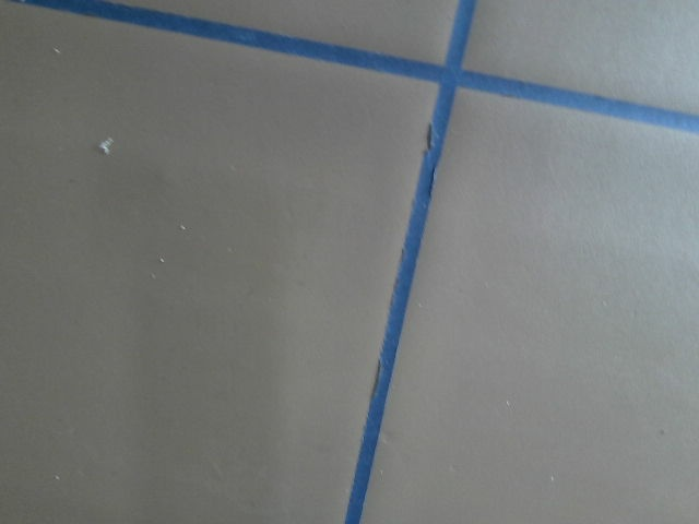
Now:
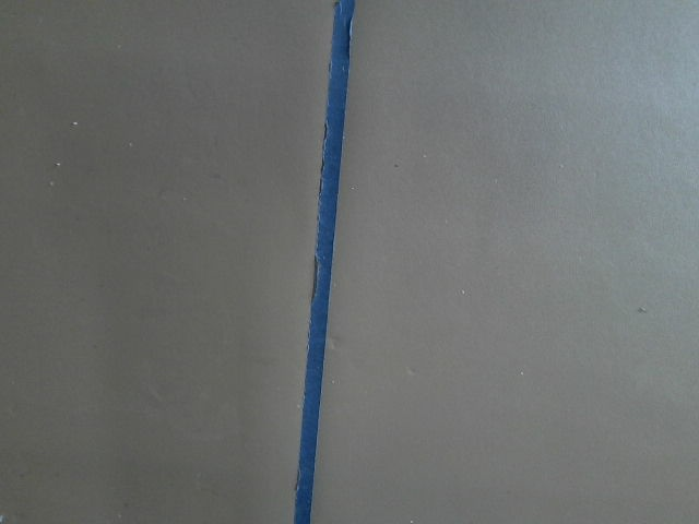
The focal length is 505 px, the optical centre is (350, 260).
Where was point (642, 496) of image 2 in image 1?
out of view
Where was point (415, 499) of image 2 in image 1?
out of view
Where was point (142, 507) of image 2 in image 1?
out of view
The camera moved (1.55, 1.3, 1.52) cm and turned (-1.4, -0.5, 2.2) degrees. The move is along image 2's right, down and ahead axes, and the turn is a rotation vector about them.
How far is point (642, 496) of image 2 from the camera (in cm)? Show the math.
Same point in image 1: out of view, so can't triangulate
Depth by eye ≈ 31.5 cm
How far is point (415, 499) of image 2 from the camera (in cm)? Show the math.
Same point in image 1: out of view, so can't triangulate
Depth by eye ≈ 31.6 cm
